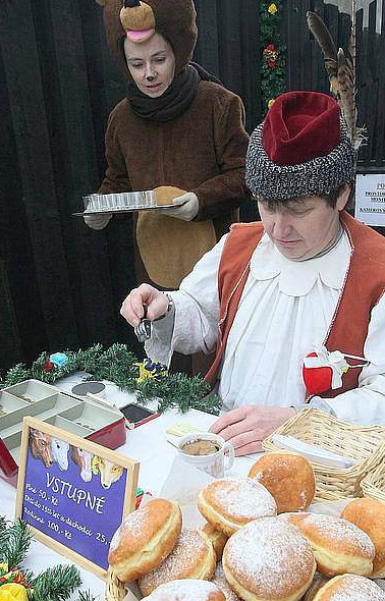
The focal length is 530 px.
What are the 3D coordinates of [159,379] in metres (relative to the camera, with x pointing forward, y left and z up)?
(1.55, 0.10, -0.23)

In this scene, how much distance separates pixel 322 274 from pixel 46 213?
183 cm

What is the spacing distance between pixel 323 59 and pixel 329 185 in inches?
115

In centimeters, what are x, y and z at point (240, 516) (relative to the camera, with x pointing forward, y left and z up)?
(66, -6, -28)

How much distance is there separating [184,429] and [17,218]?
1877mm

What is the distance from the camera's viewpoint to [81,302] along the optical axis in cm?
319

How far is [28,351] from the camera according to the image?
291 cm

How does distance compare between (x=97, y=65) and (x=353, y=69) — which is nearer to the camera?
(x=97, y=65)

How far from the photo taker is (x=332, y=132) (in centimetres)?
135

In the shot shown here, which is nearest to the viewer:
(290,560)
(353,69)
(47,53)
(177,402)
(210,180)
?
(290,560)

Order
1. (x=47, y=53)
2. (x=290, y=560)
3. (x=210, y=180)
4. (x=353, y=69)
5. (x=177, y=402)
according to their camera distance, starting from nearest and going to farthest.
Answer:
(x=290, y=560) → (x=177, y=402) → (x=210, y=180) → (x=47, y=53) → (x=353, y=69)

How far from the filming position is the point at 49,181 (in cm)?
287

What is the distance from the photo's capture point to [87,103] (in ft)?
9.84

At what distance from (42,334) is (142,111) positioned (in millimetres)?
1327

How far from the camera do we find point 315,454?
0.92 m

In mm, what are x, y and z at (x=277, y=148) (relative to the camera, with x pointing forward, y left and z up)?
(1328, -210, 373)

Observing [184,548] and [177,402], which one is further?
[177,402]

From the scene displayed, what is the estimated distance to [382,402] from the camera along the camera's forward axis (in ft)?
4.17

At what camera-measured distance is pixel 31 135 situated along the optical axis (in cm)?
277

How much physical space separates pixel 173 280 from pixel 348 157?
1310mm

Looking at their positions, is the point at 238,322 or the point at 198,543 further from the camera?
the point at 238,322

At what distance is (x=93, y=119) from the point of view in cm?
307

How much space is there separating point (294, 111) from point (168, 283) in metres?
1.29
